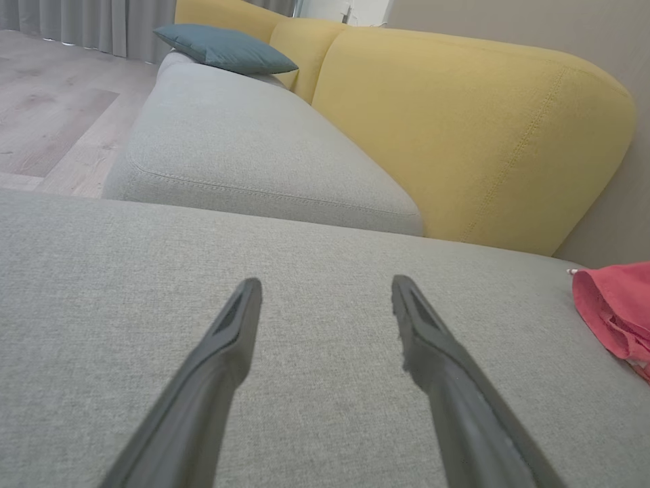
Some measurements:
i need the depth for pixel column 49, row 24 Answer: 260.3 cm
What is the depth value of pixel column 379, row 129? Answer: 94.1 cm
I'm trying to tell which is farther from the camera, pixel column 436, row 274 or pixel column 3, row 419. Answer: pixel column 436, row 274
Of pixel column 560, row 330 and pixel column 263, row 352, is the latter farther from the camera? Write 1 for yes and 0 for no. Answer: 0
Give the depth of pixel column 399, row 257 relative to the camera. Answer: 35.8 cm
